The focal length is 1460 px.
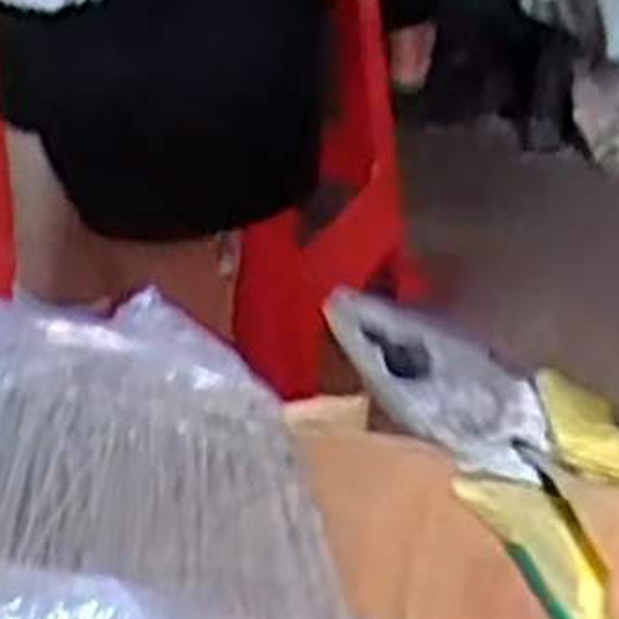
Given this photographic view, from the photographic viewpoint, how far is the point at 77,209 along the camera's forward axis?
42.88 inches

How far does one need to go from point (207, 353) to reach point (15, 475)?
8.1cm

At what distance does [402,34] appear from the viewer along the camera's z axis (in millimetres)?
2094

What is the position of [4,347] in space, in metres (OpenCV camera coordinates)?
(-0.090, 0.011, 0.431)

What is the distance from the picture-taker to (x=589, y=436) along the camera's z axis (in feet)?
0.912

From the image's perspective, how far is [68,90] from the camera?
106.9cm

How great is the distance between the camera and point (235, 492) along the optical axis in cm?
40.8

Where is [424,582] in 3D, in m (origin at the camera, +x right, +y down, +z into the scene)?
(0.032, 0.075, 0.397)

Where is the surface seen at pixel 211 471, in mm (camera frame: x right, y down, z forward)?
(-28, 46, 415)

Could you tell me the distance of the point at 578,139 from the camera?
2128 mm

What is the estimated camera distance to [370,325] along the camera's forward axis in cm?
30.3

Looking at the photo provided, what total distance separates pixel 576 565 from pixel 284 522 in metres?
0.134

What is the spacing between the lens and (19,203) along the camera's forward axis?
51.30 inches

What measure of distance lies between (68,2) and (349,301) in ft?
2.384

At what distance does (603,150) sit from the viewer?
214.8cm
